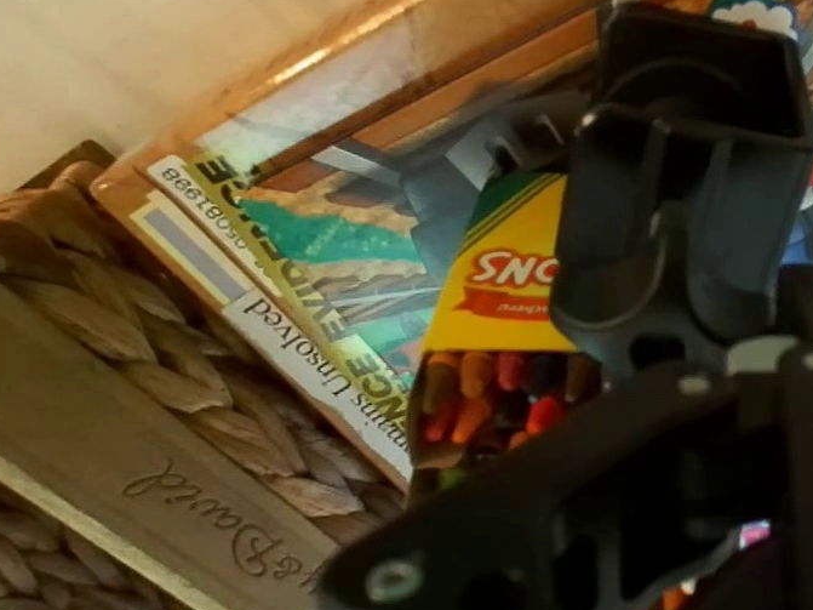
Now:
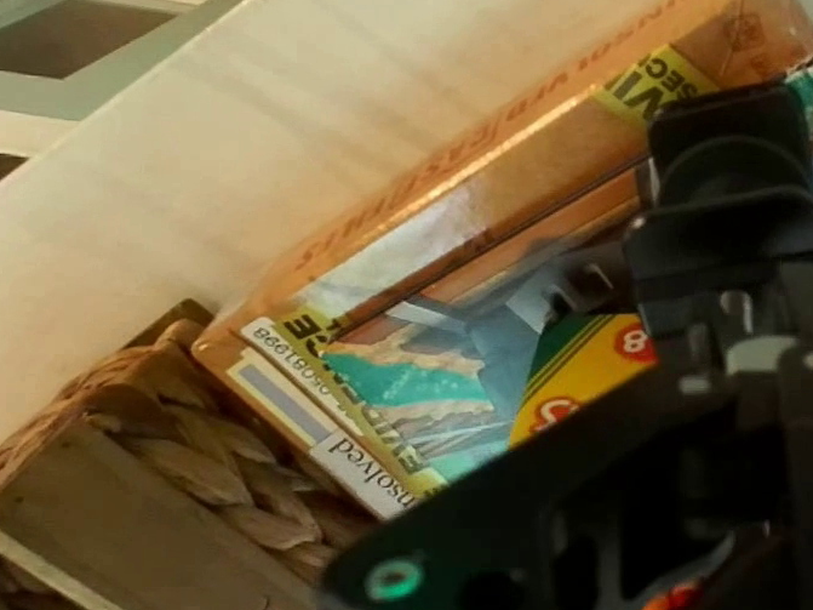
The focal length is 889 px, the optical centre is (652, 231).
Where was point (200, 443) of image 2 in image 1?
[98, 292]
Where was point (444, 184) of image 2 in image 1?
[383, 15]
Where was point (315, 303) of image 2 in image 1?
[233, 144]
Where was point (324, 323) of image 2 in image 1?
[242, 167]
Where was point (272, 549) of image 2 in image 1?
[176, 411]
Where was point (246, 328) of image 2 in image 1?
[153, 166]
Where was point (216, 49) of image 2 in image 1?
out of view
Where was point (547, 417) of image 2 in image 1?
[485, 268]
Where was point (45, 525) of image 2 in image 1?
out of view
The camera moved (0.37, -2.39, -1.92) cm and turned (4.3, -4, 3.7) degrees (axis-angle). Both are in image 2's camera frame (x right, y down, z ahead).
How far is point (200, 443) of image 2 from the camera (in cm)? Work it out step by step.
Match in image 1: (98, 292)
Lens distortion: small
With the camera's turn undone = (98, 292) rotated by (-4.3, 4, -3.7) degrees = (183, 388)
Parallax in y = 388 − 443 = -55 px
Pixels from centre = 388 − 231 = 157 px
Depth = (focal length × move down − pixels from centre × move ahead) / parallax = (889 × (-2.39) − 157 × (-1.92)) / (-55) = (-2124.71 − (-301.44)) / (-55) = -1823.27 / (-55) = 33.2 cm
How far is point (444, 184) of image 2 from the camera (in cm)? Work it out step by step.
Match in image 1: (383, 15)
Lens distortion: small
With the camera's turn undone = (383, 15) rotated by (-4.3, 4, -3.7) degrees = (442, 103)
Parallax in y = 103 − 184 = -81 px
Pixels from centre = 103 − 231 = -128 px
Depth = (focal length × move down − pixels from centre × move ahead) / parallax = (889 × (-2.39) − (-128) × (-1.92)) / (-81) = (-2124.71 − 245.76) / (-81) = -2370.47 / (-81) = 29.3 cm
